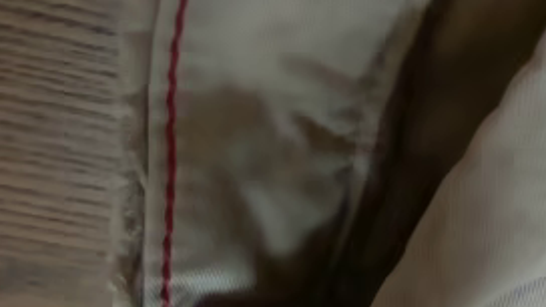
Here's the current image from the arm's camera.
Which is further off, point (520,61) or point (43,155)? point (43,155)
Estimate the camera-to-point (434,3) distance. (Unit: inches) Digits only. 3.6
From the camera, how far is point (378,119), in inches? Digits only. 4.1
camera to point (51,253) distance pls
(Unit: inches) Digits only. 5.3
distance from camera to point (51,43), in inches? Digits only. 4.1
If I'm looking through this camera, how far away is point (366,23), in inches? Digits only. 3.7
